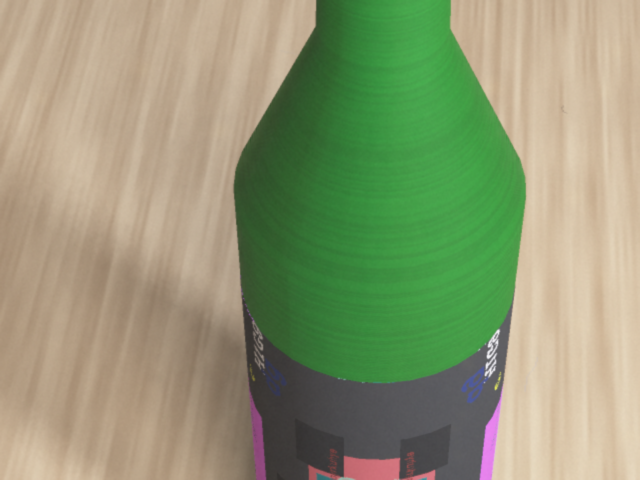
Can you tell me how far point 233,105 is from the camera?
2.304 feet

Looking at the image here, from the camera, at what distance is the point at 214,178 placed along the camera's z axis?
0.67 metres

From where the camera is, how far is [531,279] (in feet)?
2.08

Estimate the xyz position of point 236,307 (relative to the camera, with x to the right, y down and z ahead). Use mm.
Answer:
(-33, 26, 628)

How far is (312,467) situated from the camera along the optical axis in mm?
458

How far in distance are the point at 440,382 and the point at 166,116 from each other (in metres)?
0.30

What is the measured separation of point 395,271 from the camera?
0.39 metres

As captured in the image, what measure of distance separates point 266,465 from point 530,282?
7.40 inches

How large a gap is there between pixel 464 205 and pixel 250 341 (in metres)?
0.09

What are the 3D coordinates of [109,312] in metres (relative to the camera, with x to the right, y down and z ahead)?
(-0.082, 0.028, 0.627)

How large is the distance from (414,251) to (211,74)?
0.34 metres

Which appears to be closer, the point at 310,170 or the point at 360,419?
the point at 310,170

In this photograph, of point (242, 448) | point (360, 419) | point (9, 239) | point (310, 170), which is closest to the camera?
point (310, 170)

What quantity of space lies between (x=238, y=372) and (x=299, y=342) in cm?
19.4

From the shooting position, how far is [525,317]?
2.044 ft

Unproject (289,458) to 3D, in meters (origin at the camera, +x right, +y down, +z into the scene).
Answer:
(-0.009, 0.063, 0.464)

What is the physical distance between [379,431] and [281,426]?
1.29 inches

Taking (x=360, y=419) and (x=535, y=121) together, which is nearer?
(x=360, y=419)

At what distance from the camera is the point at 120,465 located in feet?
1.91

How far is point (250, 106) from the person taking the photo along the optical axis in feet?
2.30

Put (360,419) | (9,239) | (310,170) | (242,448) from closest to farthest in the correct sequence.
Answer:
(310,170) < (360,419) < (242,448) < (9,239)

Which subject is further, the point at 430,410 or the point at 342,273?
the point at 430,410

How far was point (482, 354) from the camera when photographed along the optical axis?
16.91 inches
